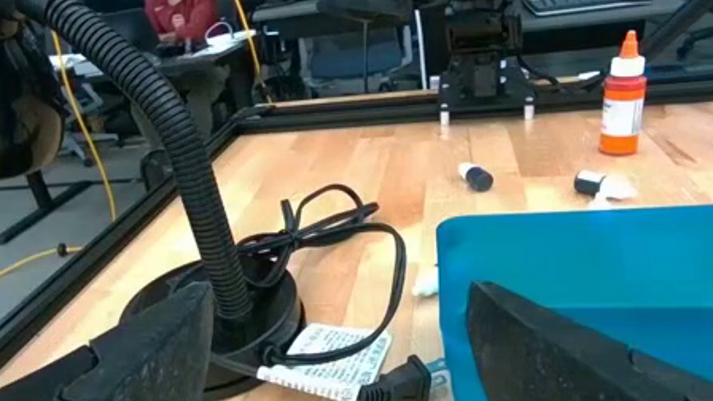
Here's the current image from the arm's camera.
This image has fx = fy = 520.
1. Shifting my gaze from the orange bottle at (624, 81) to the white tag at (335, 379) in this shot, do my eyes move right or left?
left
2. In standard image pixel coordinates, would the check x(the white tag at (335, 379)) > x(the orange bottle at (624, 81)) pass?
no
